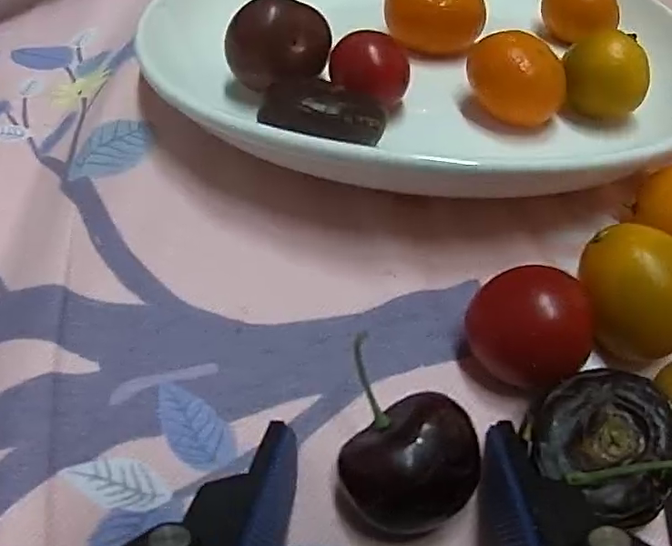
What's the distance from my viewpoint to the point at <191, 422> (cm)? Around 13.4 centimeters.
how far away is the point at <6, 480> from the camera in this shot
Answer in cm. I'd say 12.1 centimeters.
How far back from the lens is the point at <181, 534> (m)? I'd say 0.077 meters.
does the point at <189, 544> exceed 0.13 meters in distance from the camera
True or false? False
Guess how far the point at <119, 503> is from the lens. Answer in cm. Depth: 11.9 centimeters.
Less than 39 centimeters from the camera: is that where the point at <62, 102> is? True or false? True
